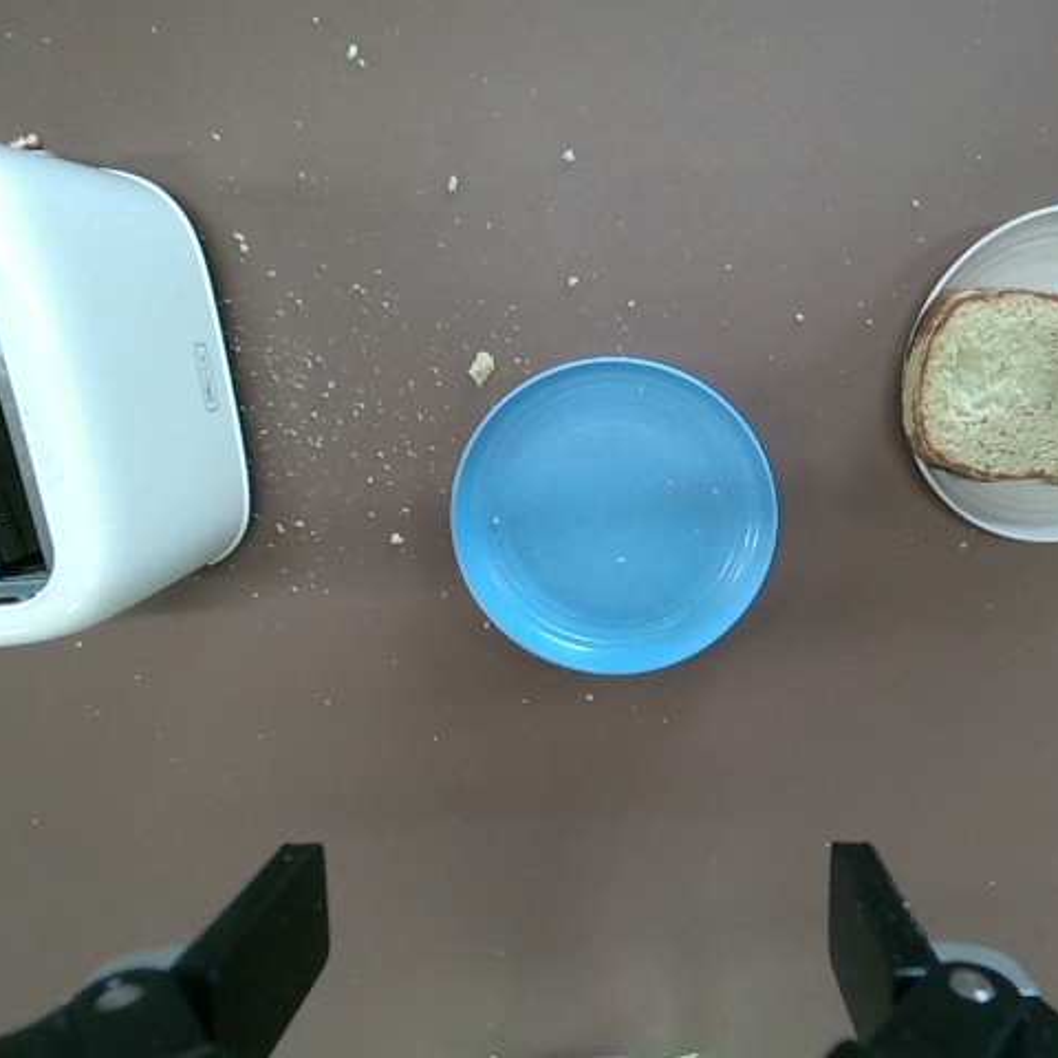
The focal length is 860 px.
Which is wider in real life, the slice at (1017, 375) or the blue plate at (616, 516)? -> blue plate
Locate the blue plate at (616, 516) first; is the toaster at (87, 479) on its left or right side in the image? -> left
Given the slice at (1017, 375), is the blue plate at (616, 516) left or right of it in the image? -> left
